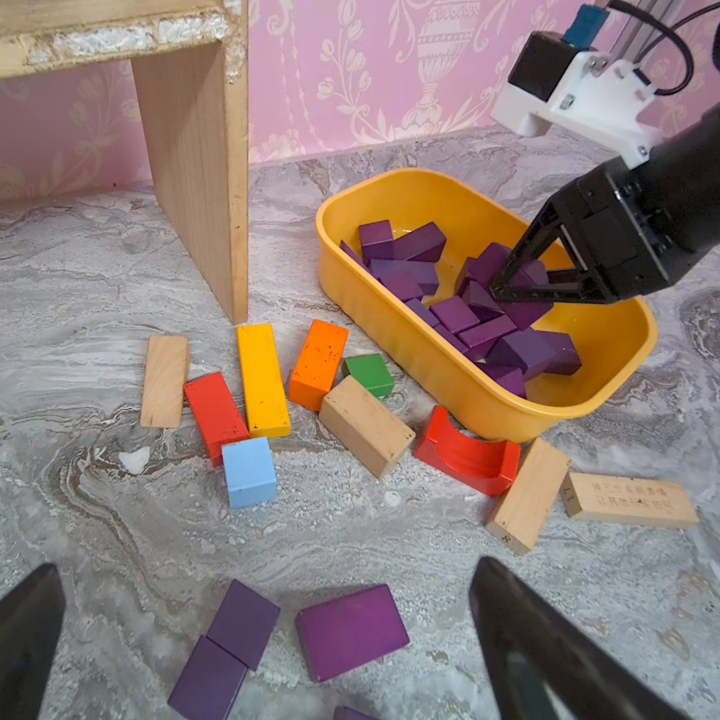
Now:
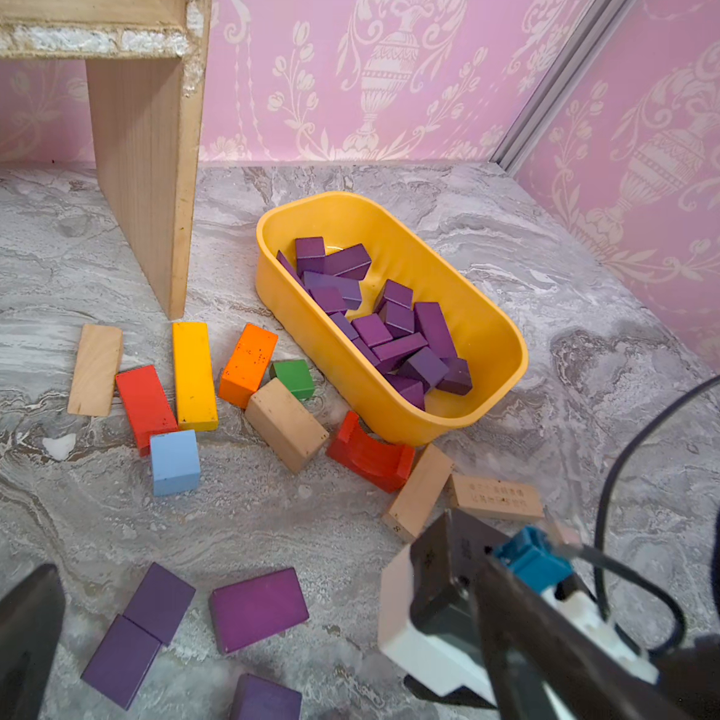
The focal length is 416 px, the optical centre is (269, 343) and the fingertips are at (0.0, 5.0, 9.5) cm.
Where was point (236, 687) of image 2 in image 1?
[332, 717]
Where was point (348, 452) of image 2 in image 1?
[439, 452]
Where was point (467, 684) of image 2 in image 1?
out of view
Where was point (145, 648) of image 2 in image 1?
[231, 672]
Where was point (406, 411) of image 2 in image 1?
[504, 401]
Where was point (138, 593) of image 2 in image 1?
[220, 612]
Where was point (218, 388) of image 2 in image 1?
[289, 391]
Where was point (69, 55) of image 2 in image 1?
[108, 57]
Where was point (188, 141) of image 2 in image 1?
[235, 131]
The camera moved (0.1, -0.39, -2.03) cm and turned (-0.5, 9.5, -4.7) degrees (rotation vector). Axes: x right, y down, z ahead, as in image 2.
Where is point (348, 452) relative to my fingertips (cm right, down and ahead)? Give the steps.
Match in image 1: (439, 452)
Lens distortion: small
Without the rotation = (439, 452) rotated by (0.5, -9.5, 4.7) degrees = (354, 453)
Shift in x = 354 - 348 = 6 px, too small to triangulate
Estimated depth: about 31.8 cm
Right of the camera: about 6.1 cm
Down from the camera: about 7.8 cm
Offset = (right, down, depth) - fingertips = (6.1, 7.8, 31.8) - (0.0, 5.0, 9.5) = (6.1, 2.8, 22.3) cm
Would closing now pinch that exact spot? no
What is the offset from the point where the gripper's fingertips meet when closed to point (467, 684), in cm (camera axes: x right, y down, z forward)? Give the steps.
Match in image 1: out of view, so can't triangulate
Estimated depth: about 13.2 cm
Right of the camera: about 6.3 cm
Down from the camera: about 10.2 cm
Offset = (right, down, depth) - fingertips = (6.3, 10.2, 13.2) - (0.0, 5.0, 9.5) = (6.3, 5.2, 3.7) cm
Would closing now pinch that exact spot? no
